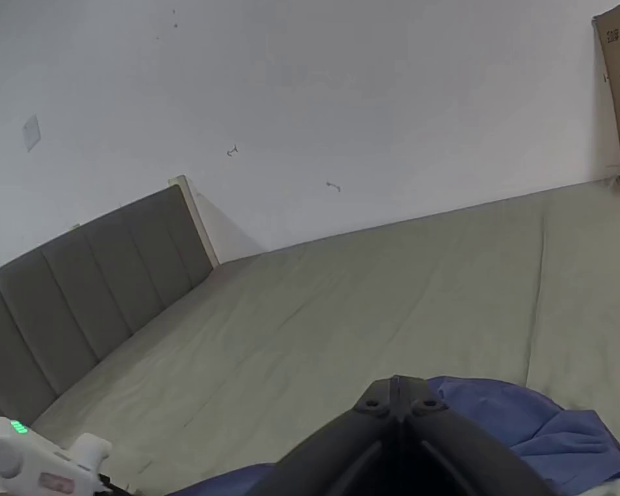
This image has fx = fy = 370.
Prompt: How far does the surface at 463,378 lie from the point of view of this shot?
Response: approx. 400mm

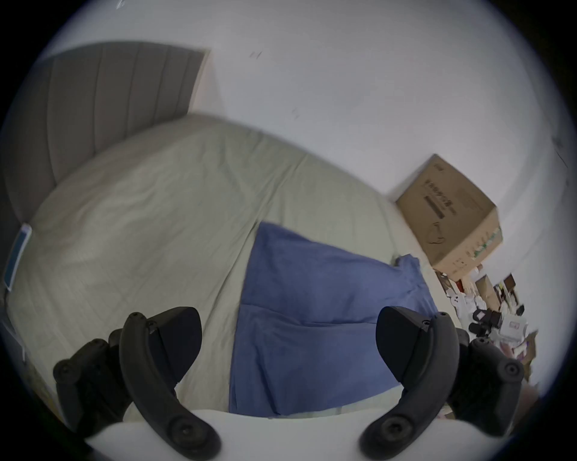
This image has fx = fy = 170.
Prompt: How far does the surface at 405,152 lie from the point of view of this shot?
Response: approx. 862mm

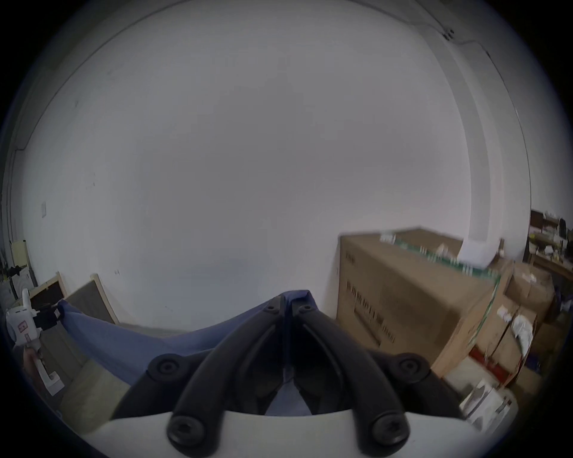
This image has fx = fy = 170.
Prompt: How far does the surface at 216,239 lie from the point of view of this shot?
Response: approx. 690mm

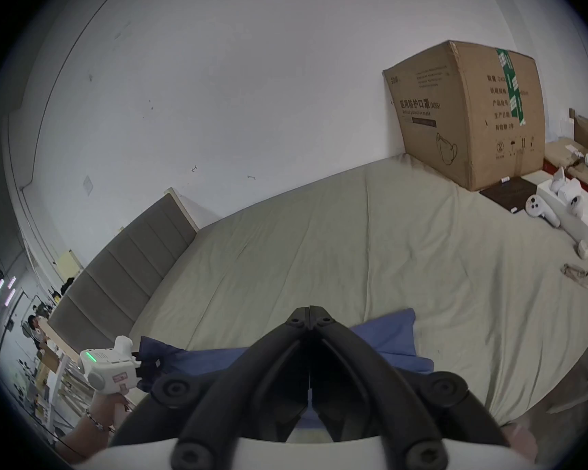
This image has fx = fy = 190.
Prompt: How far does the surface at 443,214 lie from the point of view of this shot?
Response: approx. 442mm

